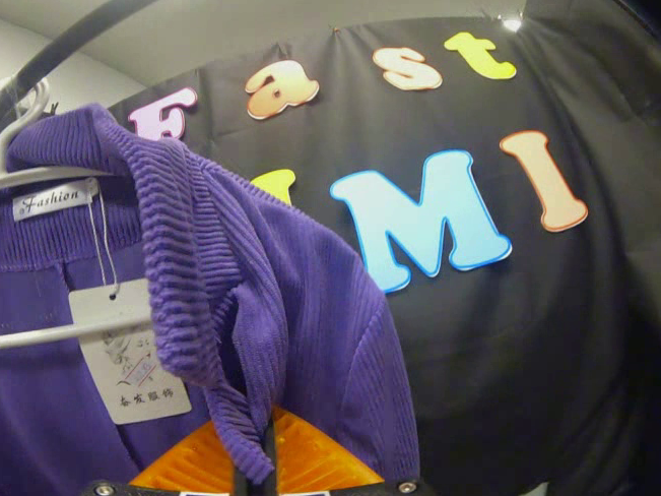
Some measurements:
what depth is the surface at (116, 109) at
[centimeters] 93.0 centimeters
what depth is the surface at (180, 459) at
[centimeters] 7.8 centimeters
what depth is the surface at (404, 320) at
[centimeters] 60.0 centimeters
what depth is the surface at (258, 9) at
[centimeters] 174.4 centimeters
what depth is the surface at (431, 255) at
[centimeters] 62.7 centimeters
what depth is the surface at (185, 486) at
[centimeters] 6.3 centimeters
